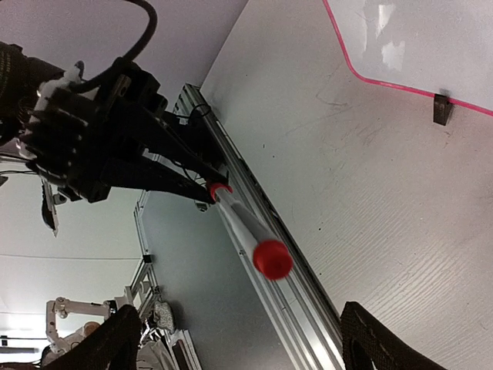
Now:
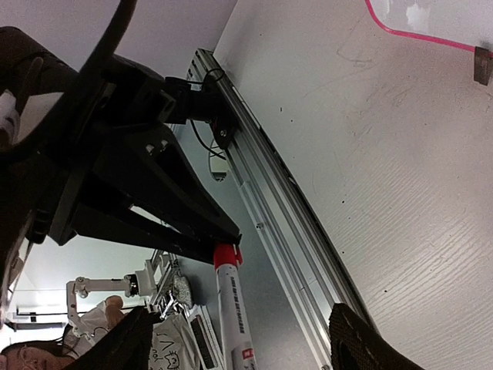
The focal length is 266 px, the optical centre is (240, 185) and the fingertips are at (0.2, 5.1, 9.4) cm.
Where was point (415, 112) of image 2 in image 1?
[383, 150]
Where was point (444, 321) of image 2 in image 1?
[414, 328]
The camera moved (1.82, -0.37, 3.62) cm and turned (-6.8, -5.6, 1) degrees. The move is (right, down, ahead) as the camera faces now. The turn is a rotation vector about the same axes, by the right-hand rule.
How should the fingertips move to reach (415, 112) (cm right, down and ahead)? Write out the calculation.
In image 1: (383, 150)
Lens distortion: too large to triangulate
Depth by eye ≈ 22.3 cm
Right of the camera ≈ 17.8 cm
Down from the camera ≈ -7.4 cm
From the fingertips = (right, down, depth) - fingertips = (17.8, -7.4, 22.3) - (0.2, 5.1, 9.4) = (17.6, -12.5, 12.9) cm
Between the fingers? no
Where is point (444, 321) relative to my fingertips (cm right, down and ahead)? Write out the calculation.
In image 1: (414, 328)
Lens distortion: large, but it has little effect on this depth
With the camera's turn undone = (414, 328) rotated by (6.8, 5.6, -1) degrees = (445, 295)
Disparity in y = 295 - 321 = -26 px
Pixels from centre = 295 - 185 = 110 px
Depth = (focal length · move down - pixels from centre · move ahead) / disparity = (266 · (-0.37) - 110 · 3.62) / (-26) = (-98.42 - 398.2) / (-26) = -496.62 / (-26) = 19.1 cm
Right of the camera ≈ 20.8 cm
Down from the camera ≈ 13.8 cm
From the fingertips = (right, down, depth) - fingertips = (20.8, 13.8, 19.1) - (0.2, 5.1, 9.4) = (20.6, 8.7, 9.7) cm
Between the fingers? no
